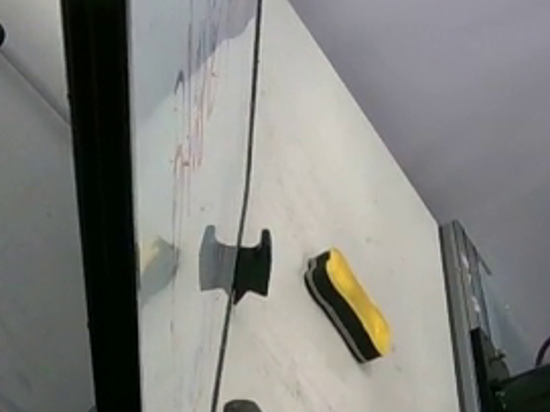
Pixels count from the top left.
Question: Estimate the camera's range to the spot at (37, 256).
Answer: I'd say 28.1 cm.

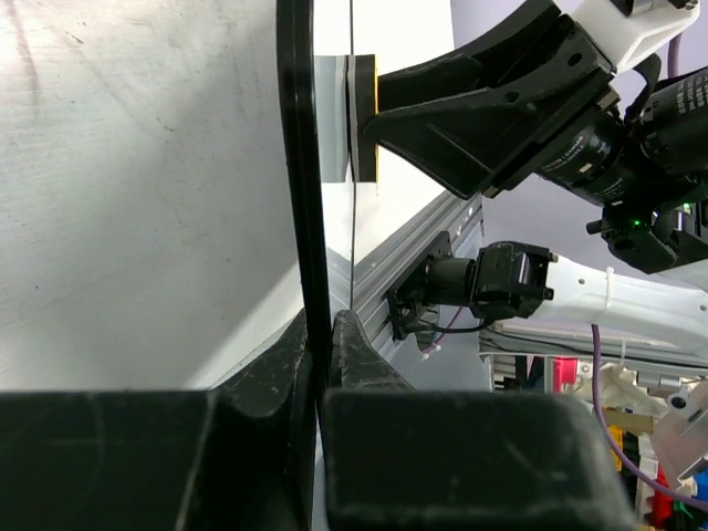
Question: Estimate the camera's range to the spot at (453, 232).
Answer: I'd say 68.7 cm.

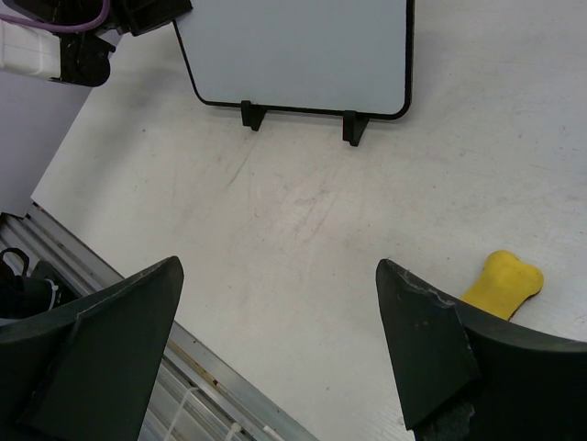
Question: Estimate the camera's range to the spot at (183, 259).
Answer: I'd say 45.7 cm.

